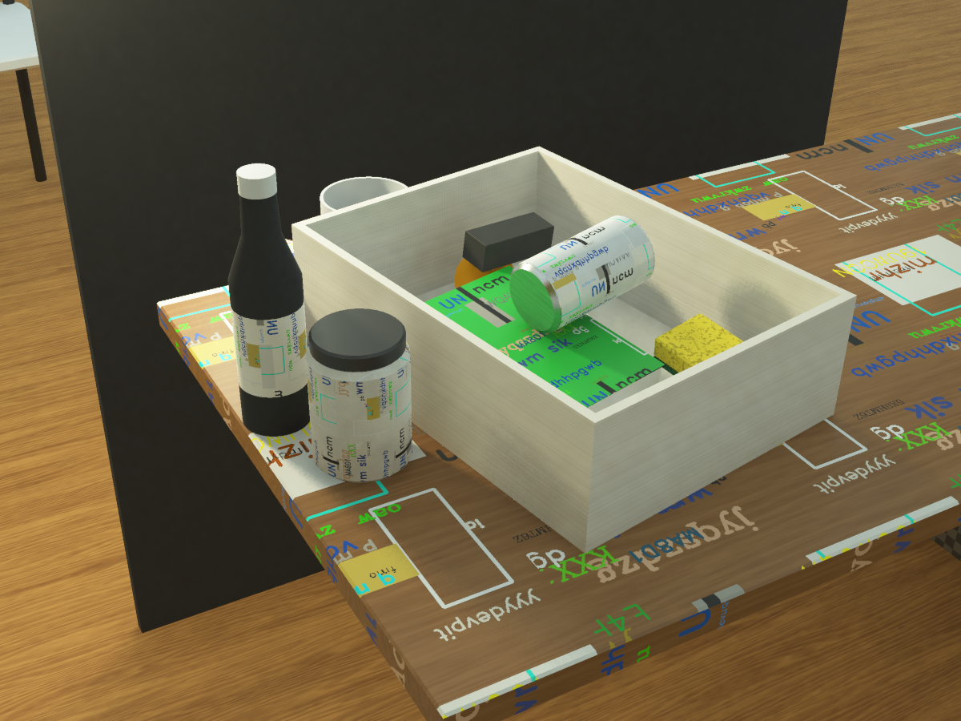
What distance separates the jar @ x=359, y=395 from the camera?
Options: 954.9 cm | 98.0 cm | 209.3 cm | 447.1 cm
98.0 cm
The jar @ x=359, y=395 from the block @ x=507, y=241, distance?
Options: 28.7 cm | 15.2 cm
28.7 cm
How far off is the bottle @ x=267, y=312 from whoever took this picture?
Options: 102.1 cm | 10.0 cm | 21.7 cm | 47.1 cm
102.1 cm
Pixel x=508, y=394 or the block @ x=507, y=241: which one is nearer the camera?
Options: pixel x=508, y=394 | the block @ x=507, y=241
pixel x=508, y=394
